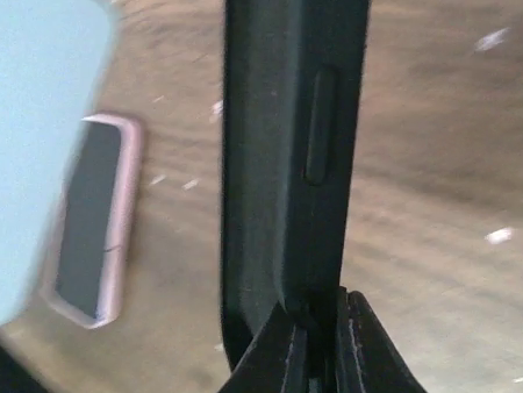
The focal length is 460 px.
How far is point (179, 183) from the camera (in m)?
0.305
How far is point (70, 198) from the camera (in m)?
0.352
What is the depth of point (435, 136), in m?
0.212
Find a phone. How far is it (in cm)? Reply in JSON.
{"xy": [87, 257], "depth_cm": 33.3}
